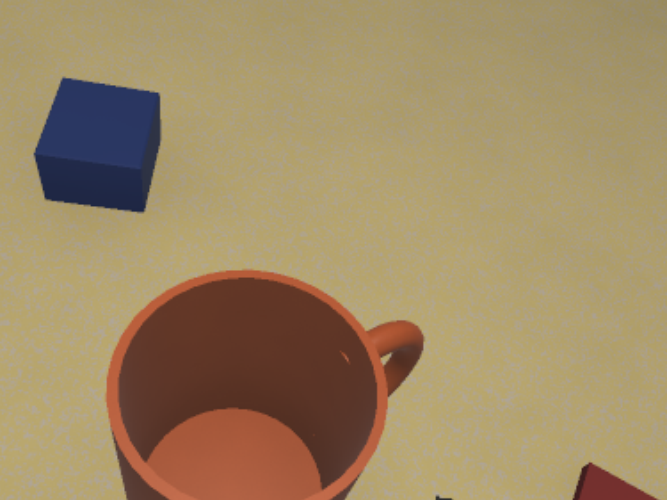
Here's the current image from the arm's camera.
(1) Calculate the distance from the block at column 100, row 145 to the mug at column 248, row 422. (Unit: centimeters)
Solution: About 14.6 cm.
(2) Calculate the distance from point column 15, row 456 to point column 185, row 335. (Unit: centimeters)
Solution: About 9.7 cm.
(3) Calculate the distance from point column 450, row 280 to point column 205, row 499. (Unit: centimeters)
Solution: About 16.7 cm.
(4) Calculate the distance from point column 150, row 383 to point column 534, row 157. (Unit: centimeters)
Solution: About 29.3 cm.
(5) At what distance from the camera does point column 150, row 383 appear? (Unit: centimeters)
Solution: About 21.7 cm.
(6) Relative to the camera, is the mug at column 248, row 422 farther off than the block at column 100, row 145? True or false?
Solution: false
(7) Of point column 205, row 499 and point column 534, row 157, is the latter farther from the camera? True or false?
Solution: true
(8) Check whether the distance from the camera to point column 612, row 262 is below 30 cm. True or false?
Solution: false
